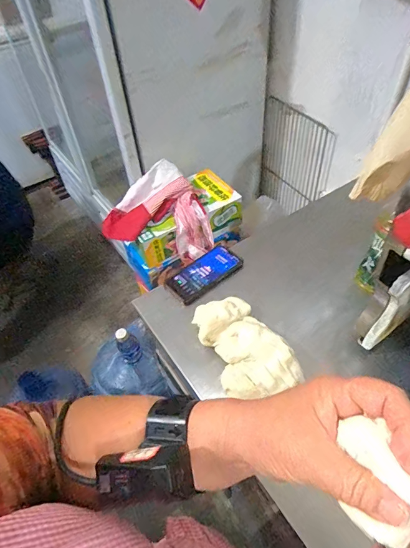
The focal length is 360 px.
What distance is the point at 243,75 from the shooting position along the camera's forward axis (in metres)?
1.234

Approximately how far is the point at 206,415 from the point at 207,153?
1.266 m

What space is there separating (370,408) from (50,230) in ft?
7.727

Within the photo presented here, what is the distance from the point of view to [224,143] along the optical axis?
4.597 ft

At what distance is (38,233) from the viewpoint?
7.512 feet

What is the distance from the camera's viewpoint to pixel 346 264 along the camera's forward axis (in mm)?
774

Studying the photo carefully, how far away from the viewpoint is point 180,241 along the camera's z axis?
1.104 m

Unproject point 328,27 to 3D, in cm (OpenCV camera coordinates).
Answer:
(34.8, -69.5, 103.0)

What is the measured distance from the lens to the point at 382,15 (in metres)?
0.894

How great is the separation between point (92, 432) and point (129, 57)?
3.544 ft

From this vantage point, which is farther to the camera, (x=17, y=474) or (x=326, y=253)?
(x=326, y=253)

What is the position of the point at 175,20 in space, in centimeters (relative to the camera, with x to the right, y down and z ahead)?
(-8.3, -70.9, 102.2)

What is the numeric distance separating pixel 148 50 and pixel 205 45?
18.1 centimetres

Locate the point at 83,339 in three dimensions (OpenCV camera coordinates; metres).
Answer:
(-0.543, 0.293, 1.623)

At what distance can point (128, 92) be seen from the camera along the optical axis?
1143 millimetres

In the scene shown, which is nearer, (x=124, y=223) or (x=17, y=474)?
(x=17, y=474)

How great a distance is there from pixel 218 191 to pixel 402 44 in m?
0.612

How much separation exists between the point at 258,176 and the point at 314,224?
2.384 feet

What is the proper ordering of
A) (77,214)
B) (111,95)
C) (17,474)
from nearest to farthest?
1. (17,474)
2. (111,95)
3. (77,214)

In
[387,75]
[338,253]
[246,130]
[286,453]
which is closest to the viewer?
[286,453]

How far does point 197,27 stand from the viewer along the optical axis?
1059 mm

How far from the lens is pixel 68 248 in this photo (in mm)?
1897

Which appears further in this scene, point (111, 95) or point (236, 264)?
point (111, 95)
